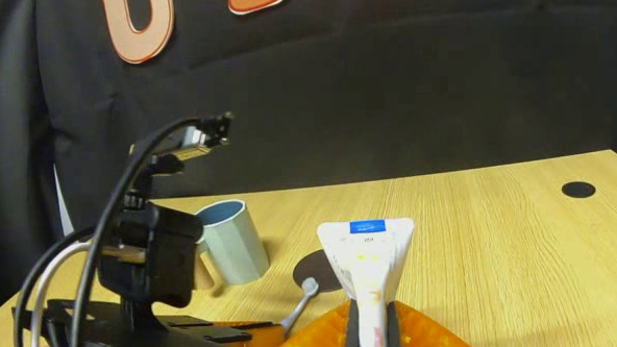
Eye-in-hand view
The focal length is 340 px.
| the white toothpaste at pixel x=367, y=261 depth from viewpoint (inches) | 5.5 |
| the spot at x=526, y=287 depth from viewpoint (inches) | 9.4 |
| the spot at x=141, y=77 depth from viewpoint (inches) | 25.9 |
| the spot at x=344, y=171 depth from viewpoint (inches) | 23.2 |
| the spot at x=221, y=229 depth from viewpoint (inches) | 14.0 |
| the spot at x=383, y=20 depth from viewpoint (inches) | 16.7 |
